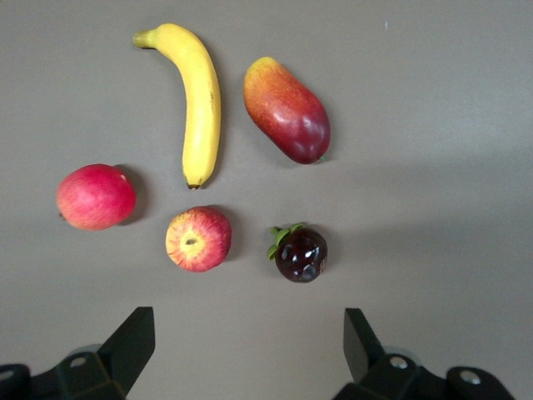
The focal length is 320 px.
**Question:** Moving from the dark maroon fruit at (298, 252) to the banana at (171, 39), does the horizontal pixel coordinate increase?
**Answer:** no

**Question:** In image pixels, stepping by dx = x of the dark maroon fruit at (298, 252) minus x of the banana at (171, 39) moves you which way, right or left?
**Answer:** right

**Question:** Which of the apple at (198, 232) or the banana at (171, 39) survives longer if the picture is cropped downward from its top?
**Answer:** the apple

